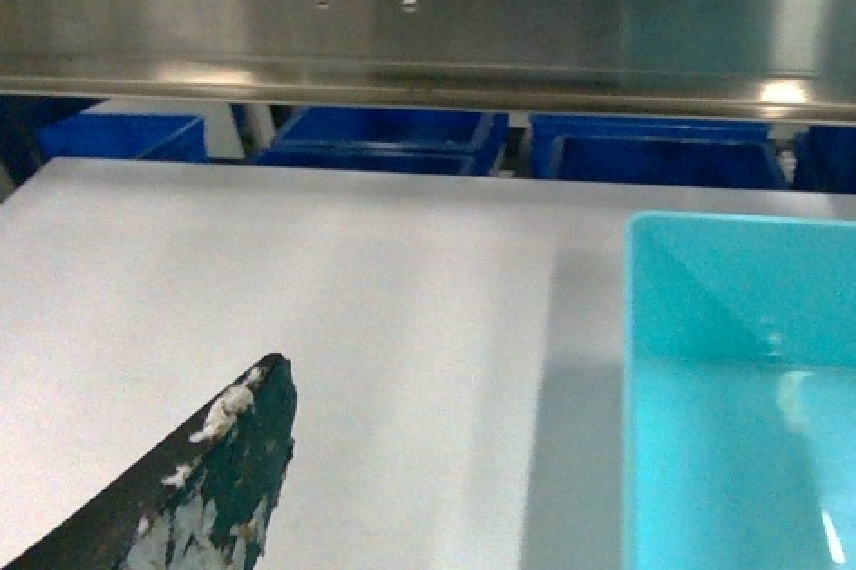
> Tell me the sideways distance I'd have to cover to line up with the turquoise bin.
right: 10.7 cm
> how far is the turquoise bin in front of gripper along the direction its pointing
14.4 cm
